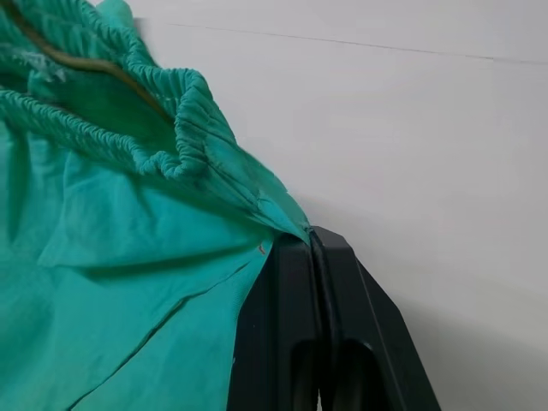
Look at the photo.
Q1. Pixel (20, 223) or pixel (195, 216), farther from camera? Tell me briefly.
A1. Pixel (20, 223) lies farther out.

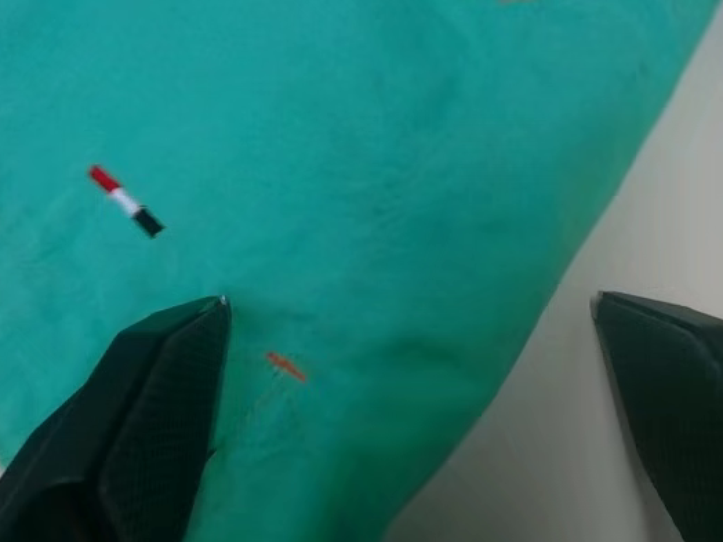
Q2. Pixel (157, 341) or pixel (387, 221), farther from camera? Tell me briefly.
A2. Pixel (387, 221) lies farther out.

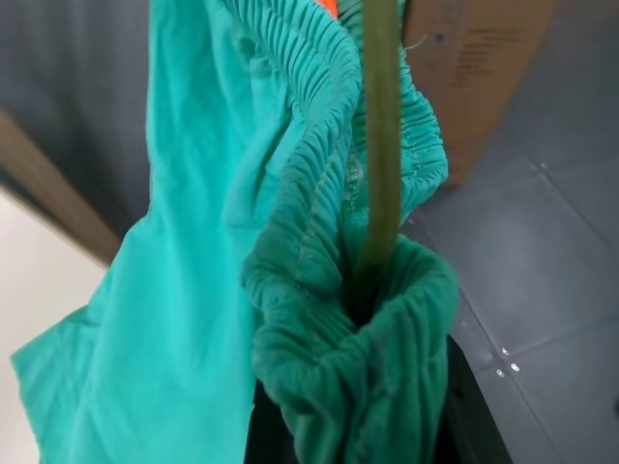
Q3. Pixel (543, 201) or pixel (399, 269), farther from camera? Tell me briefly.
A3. Pixel (543, 201) lies farther out.

